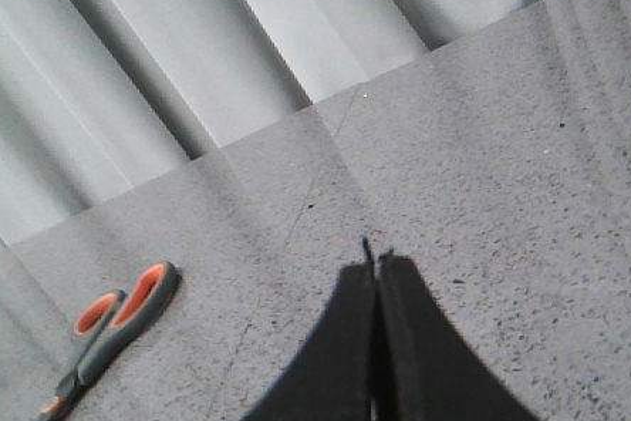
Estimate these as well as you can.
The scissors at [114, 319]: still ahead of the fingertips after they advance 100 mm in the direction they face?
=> Yep.
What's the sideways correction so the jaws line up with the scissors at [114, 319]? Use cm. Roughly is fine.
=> left 16
